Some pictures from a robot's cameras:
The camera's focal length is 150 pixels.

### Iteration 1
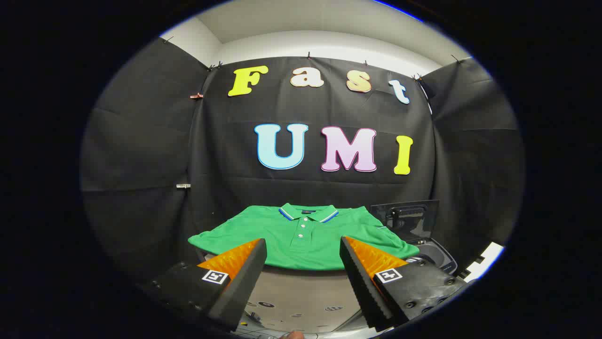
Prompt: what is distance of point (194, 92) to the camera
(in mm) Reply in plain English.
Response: The camera is 771 mm from point (194, 92).


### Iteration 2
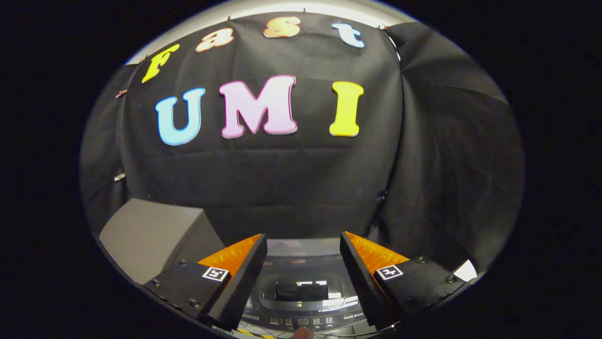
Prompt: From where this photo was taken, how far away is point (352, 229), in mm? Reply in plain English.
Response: 957 mm from the camera.

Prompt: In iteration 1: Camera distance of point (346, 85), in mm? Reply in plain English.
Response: It's roughly 916 mm from the lens.

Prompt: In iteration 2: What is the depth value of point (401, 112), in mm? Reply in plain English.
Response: 660 mm or so.


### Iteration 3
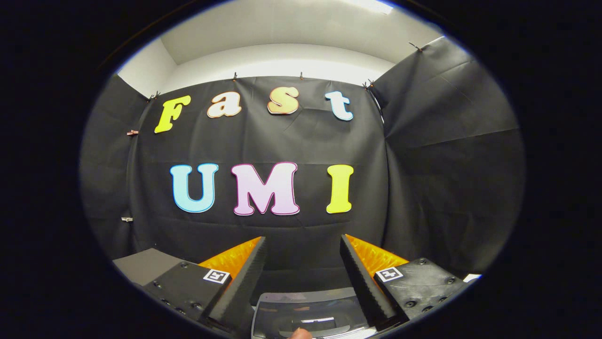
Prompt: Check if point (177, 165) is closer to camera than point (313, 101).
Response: Yes

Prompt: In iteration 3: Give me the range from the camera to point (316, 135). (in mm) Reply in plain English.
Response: Point (316, 135) sits about 900 mm away.

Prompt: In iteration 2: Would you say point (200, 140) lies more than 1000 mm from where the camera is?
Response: No


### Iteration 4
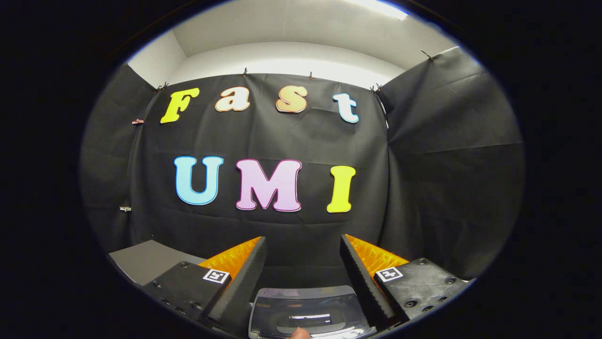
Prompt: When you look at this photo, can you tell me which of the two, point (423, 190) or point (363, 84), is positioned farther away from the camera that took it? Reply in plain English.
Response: Point (363, 84) lies farther out.

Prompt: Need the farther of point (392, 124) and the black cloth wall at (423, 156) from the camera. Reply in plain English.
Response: Point (392, 124) is the farther one.

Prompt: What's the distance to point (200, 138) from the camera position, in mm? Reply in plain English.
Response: Around 756 mm.

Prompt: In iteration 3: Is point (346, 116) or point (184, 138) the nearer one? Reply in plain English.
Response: Point (184, 138) is closer to the camera.


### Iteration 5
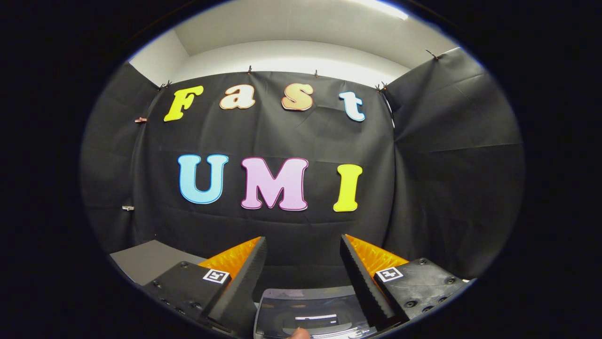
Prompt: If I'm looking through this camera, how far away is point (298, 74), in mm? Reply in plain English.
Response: Close to 902 mm.

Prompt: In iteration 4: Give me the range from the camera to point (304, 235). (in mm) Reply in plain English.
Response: Maybe 815 mm.

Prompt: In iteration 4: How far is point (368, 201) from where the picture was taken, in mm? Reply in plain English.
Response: I'd say 890 mm.

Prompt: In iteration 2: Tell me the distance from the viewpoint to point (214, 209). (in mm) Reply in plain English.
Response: Point (214, 209) sits about 789 mm away.

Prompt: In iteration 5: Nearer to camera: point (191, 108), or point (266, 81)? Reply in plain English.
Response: It looks like point (191, 108) is nearer.

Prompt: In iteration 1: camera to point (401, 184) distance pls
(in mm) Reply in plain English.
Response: The depth is 933 mm.

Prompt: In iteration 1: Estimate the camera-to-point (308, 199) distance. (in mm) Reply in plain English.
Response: Close to 960 mm.

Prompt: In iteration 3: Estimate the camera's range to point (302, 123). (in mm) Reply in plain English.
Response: I'd estimate 899 mm.

